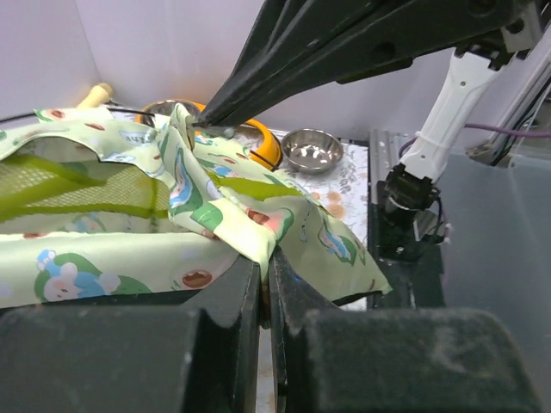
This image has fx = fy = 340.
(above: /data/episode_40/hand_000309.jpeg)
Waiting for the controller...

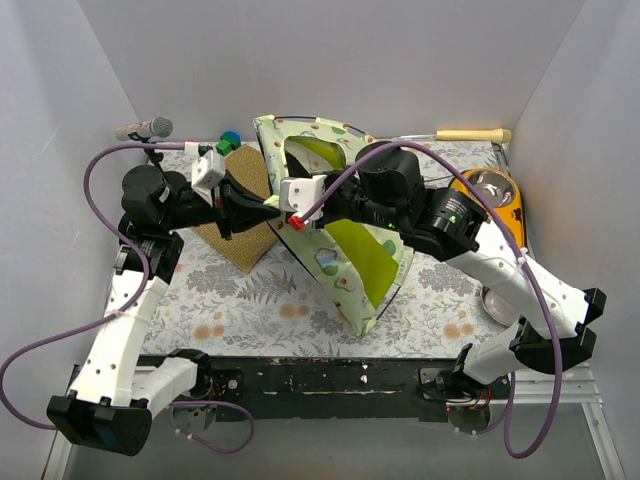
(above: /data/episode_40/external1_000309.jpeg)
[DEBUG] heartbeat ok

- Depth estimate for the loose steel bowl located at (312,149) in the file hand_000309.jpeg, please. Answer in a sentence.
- Judging by eye, the loose steel bowl located at (312,149) in the file hand_000309.jpeg is 0.80 meters from the camera.
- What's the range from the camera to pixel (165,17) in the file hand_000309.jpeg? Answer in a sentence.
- Relative to the camera, pixel (165,17) in the file hand_000309.jpeg sits at a depth of 0.74 meters.
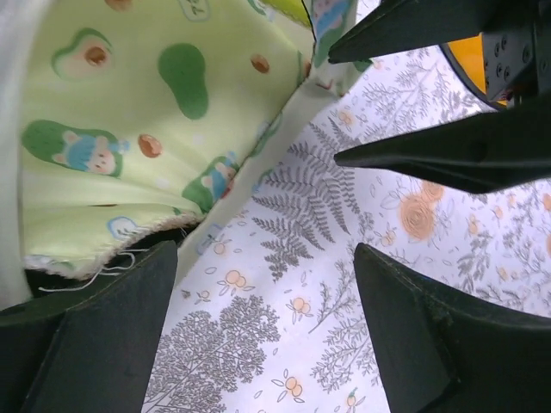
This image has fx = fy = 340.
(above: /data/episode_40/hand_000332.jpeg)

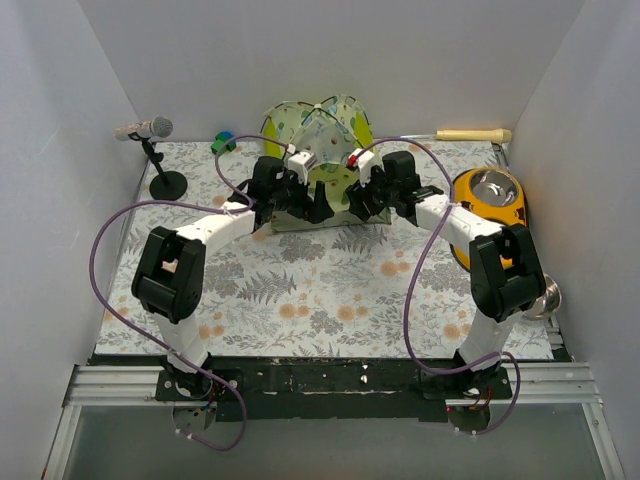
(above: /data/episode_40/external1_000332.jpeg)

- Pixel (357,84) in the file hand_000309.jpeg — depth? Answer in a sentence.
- The distance between the lens and pixel (357,84) in the file hand_000309.jpeg is 0.78 meters.
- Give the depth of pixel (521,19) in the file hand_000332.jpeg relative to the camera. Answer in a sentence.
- The image puts pixel (521,19) in the file hand_000332.jpeg at a depth of 0.14 meters.
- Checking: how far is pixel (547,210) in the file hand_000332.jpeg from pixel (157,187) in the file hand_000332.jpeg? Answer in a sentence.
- The Euclidean distance from pixel (547,210) in the file hand_000332.jpeg to pixel (157,187) in the file hand_000332.jpeg measures 0.46 meters.
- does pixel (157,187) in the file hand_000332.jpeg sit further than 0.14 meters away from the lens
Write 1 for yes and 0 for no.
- 1
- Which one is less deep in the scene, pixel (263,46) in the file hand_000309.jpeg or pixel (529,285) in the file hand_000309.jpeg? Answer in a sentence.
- When pixel (263,46) in the file hand_000309.jpeg and pixel (529,285) in the file hand_000309.jpeg are compared by distance to the camera, the closer is pixel (263,46) in the file hand_000309.jpeg.
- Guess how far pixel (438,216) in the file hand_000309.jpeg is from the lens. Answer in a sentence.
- Relative to the camera, pixel (438,216) in the file hand_000309.jpeg sits at a depth of 0.67 meters.
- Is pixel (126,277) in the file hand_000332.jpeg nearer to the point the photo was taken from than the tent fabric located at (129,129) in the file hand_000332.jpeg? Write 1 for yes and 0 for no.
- 1
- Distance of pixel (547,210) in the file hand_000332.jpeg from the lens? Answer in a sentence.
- Seen from the camera, pixel (547,210) in the file hand_000332.jpeg lies at a depth of 0.41 meters.
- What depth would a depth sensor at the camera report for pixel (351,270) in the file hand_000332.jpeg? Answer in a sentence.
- Seen from the camera, pixel (351,270) in the file hand_000332.jpeg lies at a depth of 0.30 meters.
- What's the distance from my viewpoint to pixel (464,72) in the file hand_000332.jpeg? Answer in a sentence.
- Pixel (464,72) in the file hand_000332.jpeg has a depth from the camera of 0.39 meters.
